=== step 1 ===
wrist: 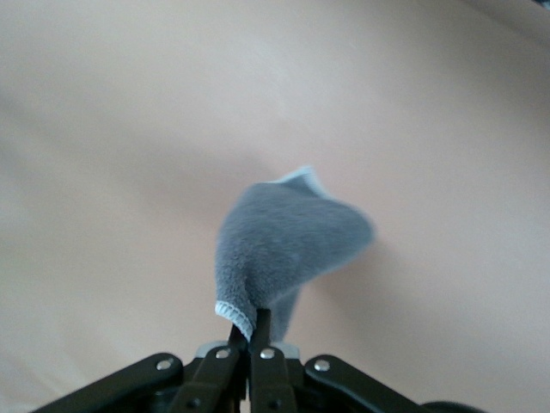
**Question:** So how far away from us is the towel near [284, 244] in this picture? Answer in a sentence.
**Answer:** It's about 7.1 inches away.

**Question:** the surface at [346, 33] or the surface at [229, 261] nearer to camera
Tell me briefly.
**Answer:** Looks like the surface at [229, 261].

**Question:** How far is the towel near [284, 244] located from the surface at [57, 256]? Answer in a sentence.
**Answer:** I'd say 22.6 inches.

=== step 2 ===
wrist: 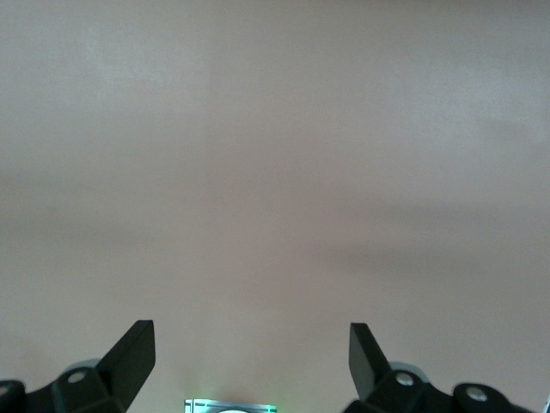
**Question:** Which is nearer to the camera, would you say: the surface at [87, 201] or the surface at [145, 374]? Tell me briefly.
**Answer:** Should be the surface at [145, 374].

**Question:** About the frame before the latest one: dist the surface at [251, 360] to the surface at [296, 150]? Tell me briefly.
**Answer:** 16.2 inches

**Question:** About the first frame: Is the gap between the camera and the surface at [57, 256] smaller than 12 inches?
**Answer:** No.

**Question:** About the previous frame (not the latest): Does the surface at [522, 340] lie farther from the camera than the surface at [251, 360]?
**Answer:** Yes.

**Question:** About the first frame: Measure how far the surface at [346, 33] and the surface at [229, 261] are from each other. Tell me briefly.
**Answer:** About 16.8 inches.

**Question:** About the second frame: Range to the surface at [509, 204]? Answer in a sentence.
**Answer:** Its depth is about 23.4 inches.

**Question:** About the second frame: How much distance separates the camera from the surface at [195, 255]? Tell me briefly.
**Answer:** Approximately 24.3 inches.

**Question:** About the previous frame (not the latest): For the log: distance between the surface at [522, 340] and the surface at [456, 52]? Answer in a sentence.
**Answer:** The distance is about 16.2 inches.

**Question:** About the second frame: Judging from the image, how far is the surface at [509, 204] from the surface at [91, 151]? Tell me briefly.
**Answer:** Just about 29.2 inches.

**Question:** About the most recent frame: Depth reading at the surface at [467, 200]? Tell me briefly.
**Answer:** 23.3 inches from the camera.

